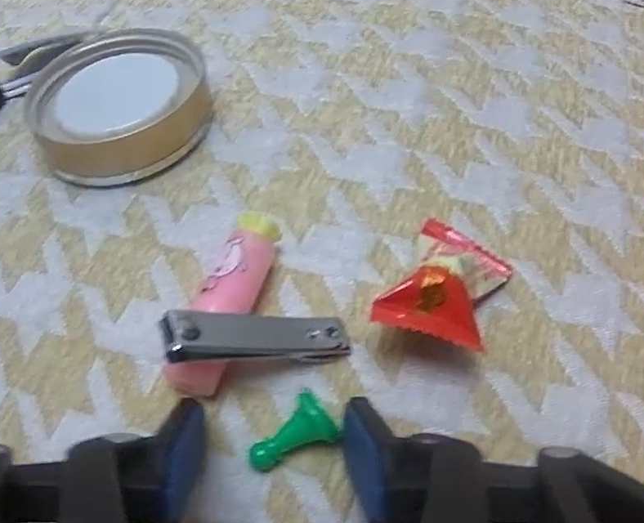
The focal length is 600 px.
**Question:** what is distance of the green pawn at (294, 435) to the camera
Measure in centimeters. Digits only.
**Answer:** 16.3

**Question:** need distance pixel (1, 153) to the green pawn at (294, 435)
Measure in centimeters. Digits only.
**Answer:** 18.5

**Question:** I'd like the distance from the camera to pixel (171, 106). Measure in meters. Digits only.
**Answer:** 0.223

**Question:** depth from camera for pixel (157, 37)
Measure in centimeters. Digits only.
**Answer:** 25.3

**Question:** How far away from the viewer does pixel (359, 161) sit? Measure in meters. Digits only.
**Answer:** 0.233

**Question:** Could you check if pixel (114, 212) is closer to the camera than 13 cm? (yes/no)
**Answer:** no

